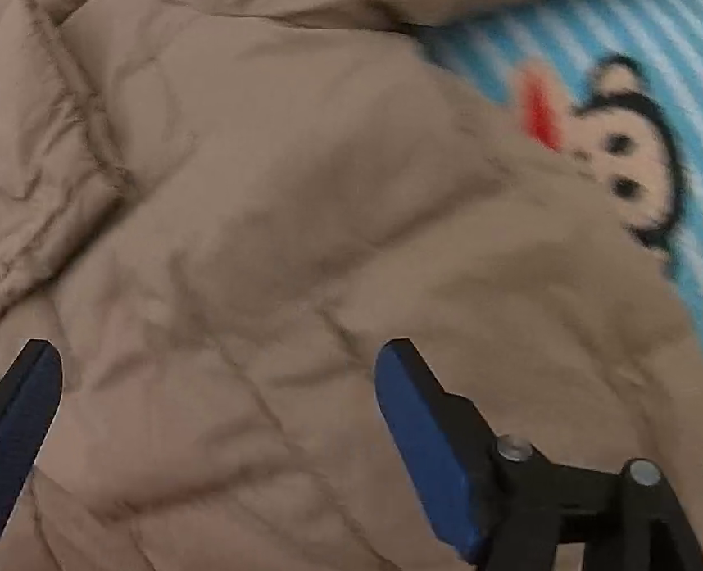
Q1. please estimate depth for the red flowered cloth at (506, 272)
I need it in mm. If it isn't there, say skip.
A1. skip

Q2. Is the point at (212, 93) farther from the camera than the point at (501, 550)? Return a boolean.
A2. true

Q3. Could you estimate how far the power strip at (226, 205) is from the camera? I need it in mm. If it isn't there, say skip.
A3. skip

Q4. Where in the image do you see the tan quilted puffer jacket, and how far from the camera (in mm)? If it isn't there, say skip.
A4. (269, 149), 173 mm

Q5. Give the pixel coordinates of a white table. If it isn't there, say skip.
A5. skip

